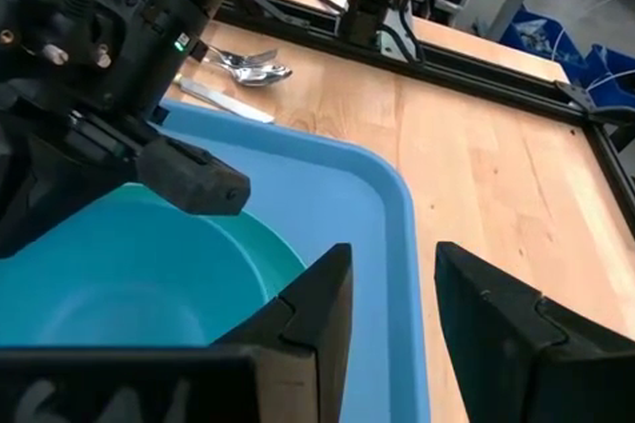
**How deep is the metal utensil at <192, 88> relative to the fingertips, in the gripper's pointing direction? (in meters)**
0.355 meters.

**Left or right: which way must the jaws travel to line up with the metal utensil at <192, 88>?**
Left.

